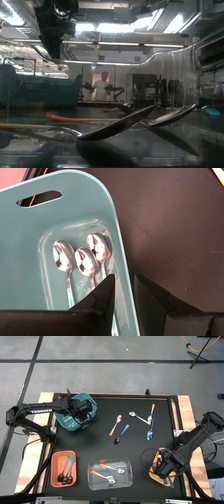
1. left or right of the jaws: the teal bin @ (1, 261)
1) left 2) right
1) left
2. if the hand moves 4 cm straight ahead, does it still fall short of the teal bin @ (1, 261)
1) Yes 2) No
1) Yes
